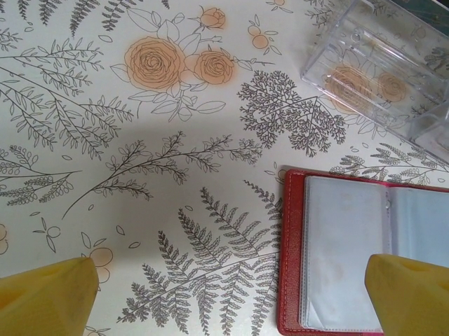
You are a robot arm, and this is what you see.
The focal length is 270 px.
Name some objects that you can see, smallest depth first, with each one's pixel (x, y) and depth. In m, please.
red card holder: [291, 248]; 0.177 m
clear plastic organizer: [377, 61]; 0.224 m

